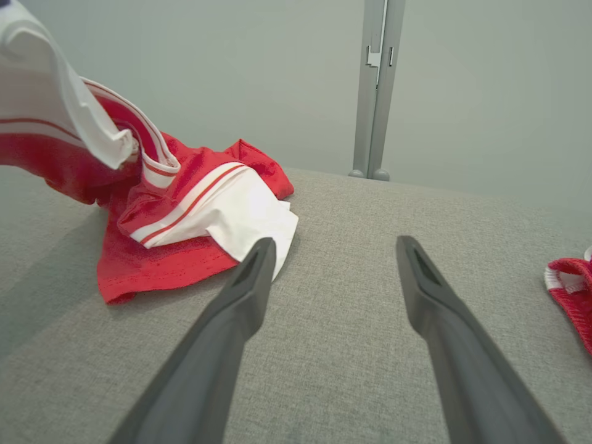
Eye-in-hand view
Prompt: Could you estimate how far the grey post @ [370, 86] is from the camera?
Response: 59.8 cm.

Prompt: For this image, determine the depth of the garment @ [189, 216].
Response: 23.9 cm.

Prompt: Does the surface at [507, 66] appear deeper in the image than the surface at [139, 66]?
Response: No.

Prompt: Find the depth of the surface at [505, 97].
Response: 53.0 cm.

